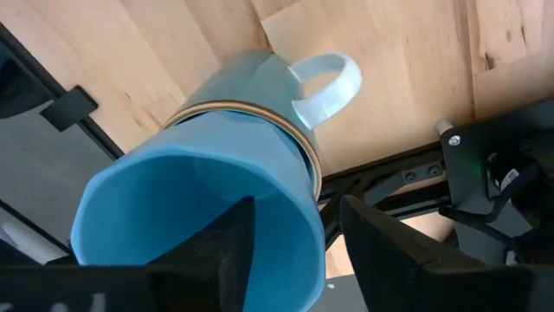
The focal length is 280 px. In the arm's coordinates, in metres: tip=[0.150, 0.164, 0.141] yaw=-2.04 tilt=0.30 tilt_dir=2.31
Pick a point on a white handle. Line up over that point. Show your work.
White handle: pixel (322, 105)
Where the gripper would land: (304, 157)
Offset right in the image ≈ 0.007 m
Offset up in the image ≈ 0.017 m
Image right, in the arm's axes = (cos(yaw), sin(yaw)) = (cos(-2.04), sin(-2.04)) = (-0.452, -0.892)
Image up, in the arm's axes = (-sin(yaw), cos(yaw)) = (0.892, -0.452)
Move = offset right * image right + offset up * image up = 0.007 * (-0.452, -0.892) + 0.017 * (0.892, -0.452) = (0.012, -0.014) m
New position = tip + move = (0.150, 0.164) + (0.012, -0.014) = (0.162, 0.150) m
Distance to move = sqrt(0.012^2 + (-0.014)^2) = 0.018 m
Already lined up (within 0.02 m)? 0.018 < 0.02, so yes
